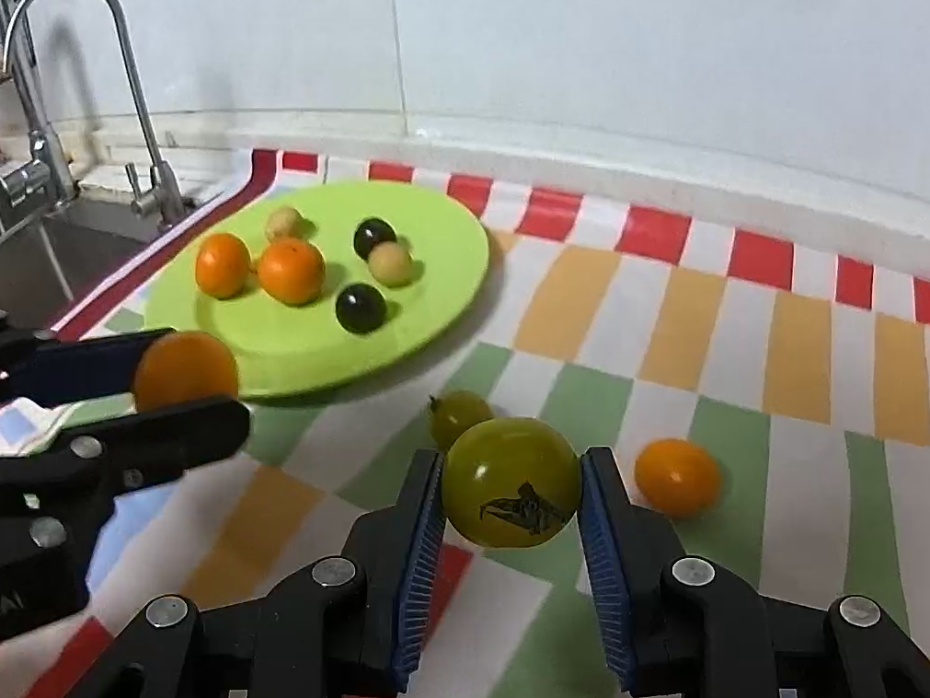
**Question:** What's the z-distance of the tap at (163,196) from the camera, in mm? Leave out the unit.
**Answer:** 440

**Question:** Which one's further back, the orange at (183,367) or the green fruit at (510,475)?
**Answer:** orange

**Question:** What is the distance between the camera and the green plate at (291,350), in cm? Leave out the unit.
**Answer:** 29.1

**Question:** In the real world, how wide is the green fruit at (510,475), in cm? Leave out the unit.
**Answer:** 2.8

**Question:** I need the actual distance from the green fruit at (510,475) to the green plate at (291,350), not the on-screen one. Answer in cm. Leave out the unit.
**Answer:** 22.1

